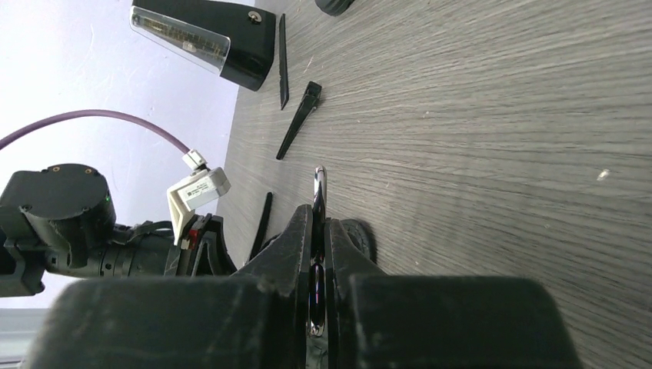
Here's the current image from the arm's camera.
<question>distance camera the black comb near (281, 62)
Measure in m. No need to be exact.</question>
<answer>0.46 metres</answer>
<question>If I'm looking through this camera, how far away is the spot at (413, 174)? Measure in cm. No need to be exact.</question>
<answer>19 centimetres</answer>
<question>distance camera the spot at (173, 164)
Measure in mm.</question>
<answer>767 millimetres</answer>
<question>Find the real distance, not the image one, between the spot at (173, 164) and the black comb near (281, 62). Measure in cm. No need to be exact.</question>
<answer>44 centimetres</answer>
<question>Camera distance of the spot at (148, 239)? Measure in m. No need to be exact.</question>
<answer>0.31 metres</answer>
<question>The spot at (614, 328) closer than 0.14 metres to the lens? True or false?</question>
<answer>True</answer>
